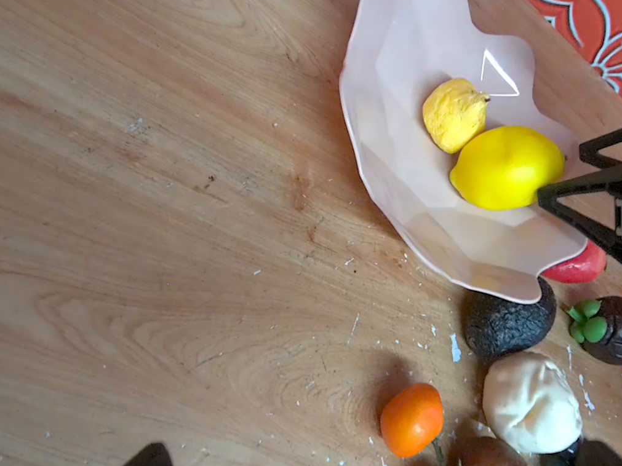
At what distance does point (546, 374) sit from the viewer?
262 mm

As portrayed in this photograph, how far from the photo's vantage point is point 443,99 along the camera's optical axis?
33.0cm

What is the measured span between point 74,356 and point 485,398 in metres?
0.255

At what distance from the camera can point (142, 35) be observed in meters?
0.272

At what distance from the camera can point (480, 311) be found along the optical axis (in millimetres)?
299

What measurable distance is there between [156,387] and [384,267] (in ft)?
0.534

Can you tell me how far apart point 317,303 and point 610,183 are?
0.218 metres

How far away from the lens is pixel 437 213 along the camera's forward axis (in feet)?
1.093

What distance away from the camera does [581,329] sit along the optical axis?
36.5 cm

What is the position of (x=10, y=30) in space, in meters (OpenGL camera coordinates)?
(-0.154, 0.099, -0.240)

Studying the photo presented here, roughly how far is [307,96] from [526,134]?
0.580 feet

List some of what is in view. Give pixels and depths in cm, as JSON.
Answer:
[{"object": "pale pink fruit bowl", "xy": [371, 83], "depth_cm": 31.2}]

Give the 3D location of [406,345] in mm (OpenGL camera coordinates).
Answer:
(71, -76, -294)

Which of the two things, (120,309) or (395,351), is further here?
(395,351)

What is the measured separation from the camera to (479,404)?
1.011ft

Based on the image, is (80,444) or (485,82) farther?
(485,82)

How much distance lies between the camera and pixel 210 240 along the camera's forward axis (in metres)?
0.254
